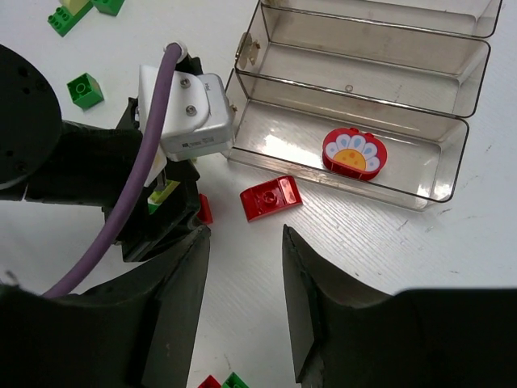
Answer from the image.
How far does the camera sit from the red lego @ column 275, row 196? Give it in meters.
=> 0.336 m, roughly.
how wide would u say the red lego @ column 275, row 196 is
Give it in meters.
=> Approximately 0.034 m.
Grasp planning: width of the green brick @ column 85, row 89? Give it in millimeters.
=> Approximately 37 mm.
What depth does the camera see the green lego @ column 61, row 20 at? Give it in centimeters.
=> Roughly 44.9 cm from the viewpoint.
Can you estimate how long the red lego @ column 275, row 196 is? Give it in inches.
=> My estimate is 2.4 in.
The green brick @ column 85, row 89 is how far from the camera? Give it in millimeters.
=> Looks like 405 mm.
